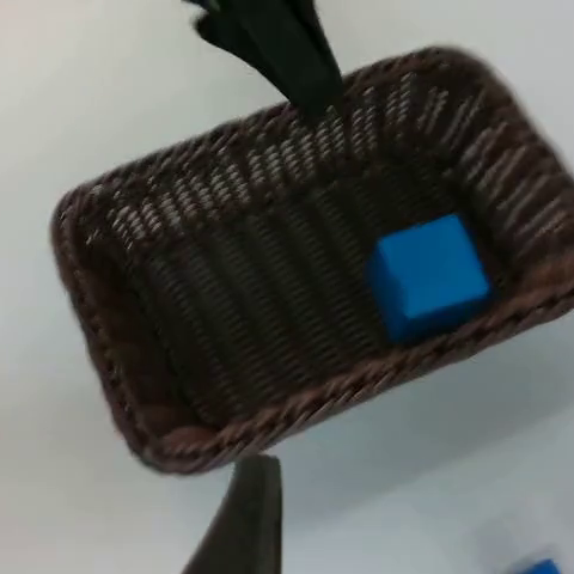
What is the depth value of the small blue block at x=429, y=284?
around 0.414 metres
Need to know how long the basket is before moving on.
around 0.296 metres
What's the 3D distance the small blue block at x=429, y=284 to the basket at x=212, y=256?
around 0.149 metres
